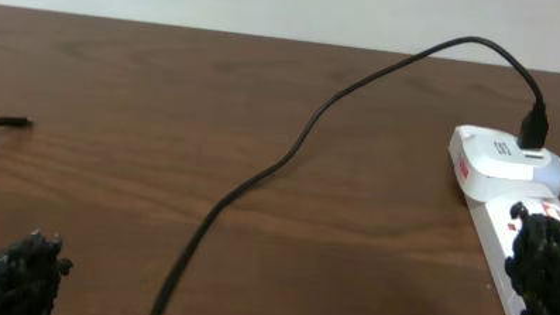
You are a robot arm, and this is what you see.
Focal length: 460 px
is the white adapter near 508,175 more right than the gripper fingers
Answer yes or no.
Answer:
yes
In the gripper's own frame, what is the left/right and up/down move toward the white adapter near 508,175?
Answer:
right: 16.1 centimeters, down: 10.3 centimeters
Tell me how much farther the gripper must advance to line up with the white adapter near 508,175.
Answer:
19.1 centimeters
